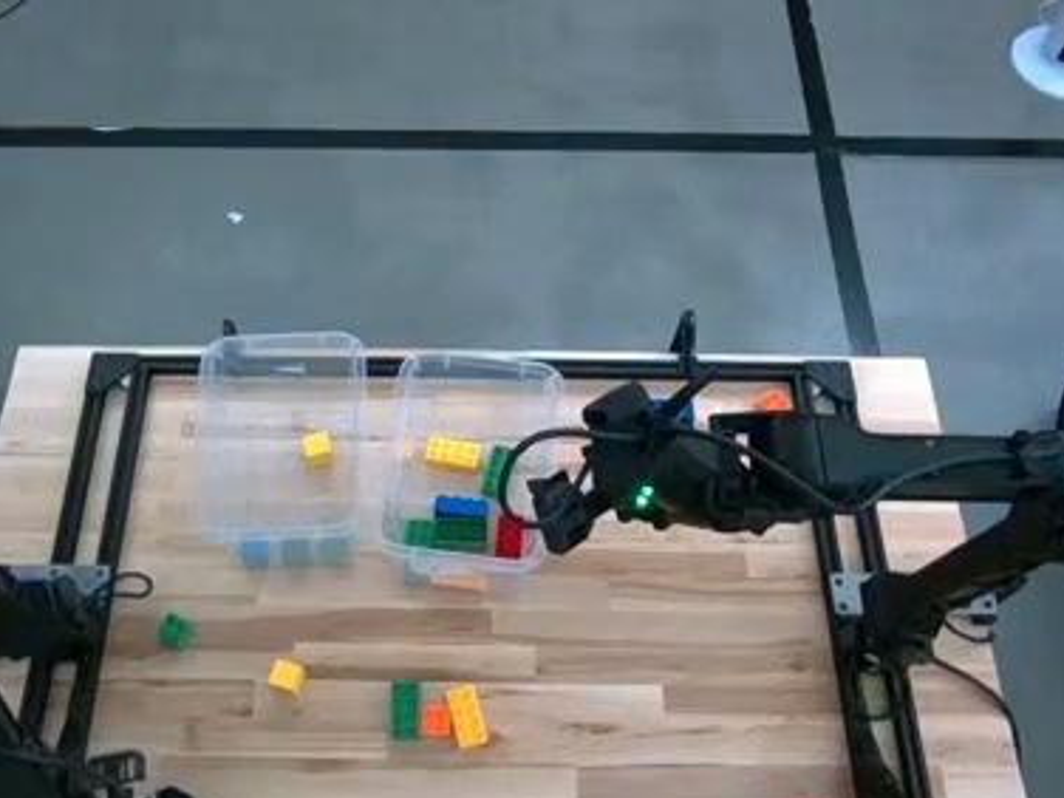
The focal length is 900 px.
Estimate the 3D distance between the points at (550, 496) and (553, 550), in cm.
4.7
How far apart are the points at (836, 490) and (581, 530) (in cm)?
20.3
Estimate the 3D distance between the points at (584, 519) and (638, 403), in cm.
10.4
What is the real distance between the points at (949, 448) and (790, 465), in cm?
11.8
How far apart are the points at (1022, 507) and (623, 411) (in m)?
0.336
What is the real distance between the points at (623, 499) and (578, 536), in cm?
4.8
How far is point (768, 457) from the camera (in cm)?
63.7
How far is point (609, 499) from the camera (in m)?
0.761
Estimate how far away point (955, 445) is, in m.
0.636
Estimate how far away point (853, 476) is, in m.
0.622
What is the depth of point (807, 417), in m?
0.639
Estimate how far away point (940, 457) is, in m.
0.633
